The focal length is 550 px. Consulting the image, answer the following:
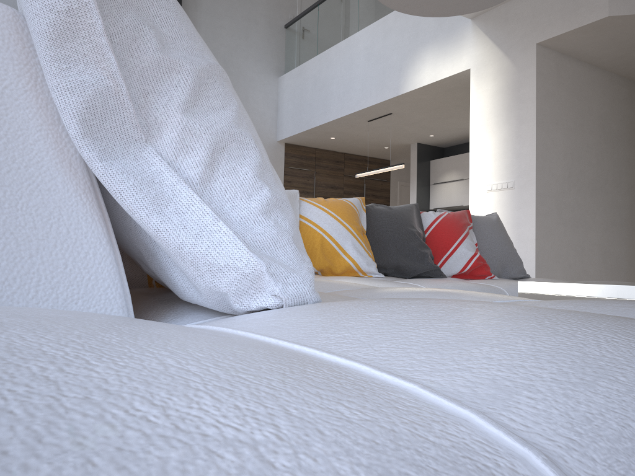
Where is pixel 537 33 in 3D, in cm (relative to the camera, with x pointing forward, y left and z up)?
(485, -194, 181)

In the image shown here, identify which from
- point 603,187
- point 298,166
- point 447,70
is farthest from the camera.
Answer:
point 298,166

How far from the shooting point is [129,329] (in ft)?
0.88

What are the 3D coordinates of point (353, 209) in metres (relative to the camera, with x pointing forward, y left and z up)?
(2.63, -0.17, 0.14)

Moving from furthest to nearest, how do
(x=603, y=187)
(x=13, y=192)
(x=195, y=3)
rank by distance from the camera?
(x=195, y=3) > (x=603, y=187) > (x=13, y=192)

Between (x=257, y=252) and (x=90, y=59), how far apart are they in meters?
0.24

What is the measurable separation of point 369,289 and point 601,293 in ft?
2.33

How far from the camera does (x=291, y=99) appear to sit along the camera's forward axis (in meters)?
8.54

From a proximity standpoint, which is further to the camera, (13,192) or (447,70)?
(447,70)

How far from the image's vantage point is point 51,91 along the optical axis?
0.51 m

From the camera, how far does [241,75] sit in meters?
8.59

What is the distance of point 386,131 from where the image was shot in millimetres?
8053

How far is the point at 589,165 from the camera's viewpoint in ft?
17.2

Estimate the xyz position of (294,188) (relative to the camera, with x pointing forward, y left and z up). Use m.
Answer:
(9.04, 0.38, 0.81)

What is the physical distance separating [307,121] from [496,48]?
343cm

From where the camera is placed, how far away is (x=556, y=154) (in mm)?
4967

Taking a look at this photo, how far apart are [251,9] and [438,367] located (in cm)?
930

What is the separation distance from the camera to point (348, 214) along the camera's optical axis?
8.45 ft

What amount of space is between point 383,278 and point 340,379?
88.1 inches

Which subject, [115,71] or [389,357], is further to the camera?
[115,71]

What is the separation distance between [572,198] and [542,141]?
25.5 inches

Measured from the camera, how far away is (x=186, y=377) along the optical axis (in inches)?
7.5

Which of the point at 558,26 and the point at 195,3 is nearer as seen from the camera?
the point at 558,26
